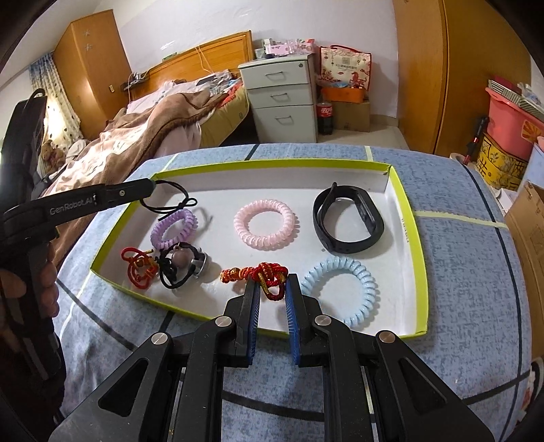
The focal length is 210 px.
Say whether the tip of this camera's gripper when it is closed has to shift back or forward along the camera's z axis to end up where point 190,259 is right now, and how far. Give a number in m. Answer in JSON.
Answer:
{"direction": "forward", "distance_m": 0.038}

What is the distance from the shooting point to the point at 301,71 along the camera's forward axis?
869 millimetres

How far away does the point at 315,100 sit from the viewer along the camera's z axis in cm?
106.9

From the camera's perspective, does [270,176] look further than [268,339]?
Yes

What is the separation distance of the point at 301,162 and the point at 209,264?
0.124 meters

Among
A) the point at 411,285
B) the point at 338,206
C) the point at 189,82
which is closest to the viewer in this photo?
the point at 411,285

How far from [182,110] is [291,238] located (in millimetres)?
882

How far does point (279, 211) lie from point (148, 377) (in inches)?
6.35

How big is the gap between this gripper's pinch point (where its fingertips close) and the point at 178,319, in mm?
80

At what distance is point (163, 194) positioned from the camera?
9.76 inches

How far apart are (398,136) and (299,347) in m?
1.594

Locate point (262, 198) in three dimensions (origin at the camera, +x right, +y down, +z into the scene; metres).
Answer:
(-0.008, -0.030, 0.208)

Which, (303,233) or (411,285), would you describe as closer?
(411,285)

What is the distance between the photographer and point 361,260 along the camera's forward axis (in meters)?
0.144

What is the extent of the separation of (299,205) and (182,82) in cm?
184.5

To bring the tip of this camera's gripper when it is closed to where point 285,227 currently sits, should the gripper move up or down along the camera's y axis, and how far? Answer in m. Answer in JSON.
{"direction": "up", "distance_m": 0.037}

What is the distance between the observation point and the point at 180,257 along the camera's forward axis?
0.533 ft

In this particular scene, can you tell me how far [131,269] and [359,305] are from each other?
19.2 cm

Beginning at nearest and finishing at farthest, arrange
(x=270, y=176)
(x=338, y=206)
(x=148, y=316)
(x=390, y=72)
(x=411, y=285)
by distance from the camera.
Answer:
(x=411, y=285)
(x=148, y=316)
(x=338, y=206)
(x=270, y=176)
(x=390, y=72)

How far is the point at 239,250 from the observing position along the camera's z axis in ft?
0.562

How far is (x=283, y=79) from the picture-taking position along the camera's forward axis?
926 millimetres

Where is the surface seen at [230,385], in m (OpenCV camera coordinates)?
(-0.025, 0.099, 0.103)

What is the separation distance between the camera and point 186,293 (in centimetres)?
15.3

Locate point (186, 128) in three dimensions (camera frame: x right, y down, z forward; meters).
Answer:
(-0.342, -0.408, 0.738)

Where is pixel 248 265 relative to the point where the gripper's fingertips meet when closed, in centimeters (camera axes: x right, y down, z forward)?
(-1.9, -0.8, 3.1)

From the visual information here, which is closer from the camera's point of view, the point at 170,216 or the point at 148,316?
the point at 148,316

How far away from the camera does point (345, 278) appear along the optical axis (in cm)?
13.8
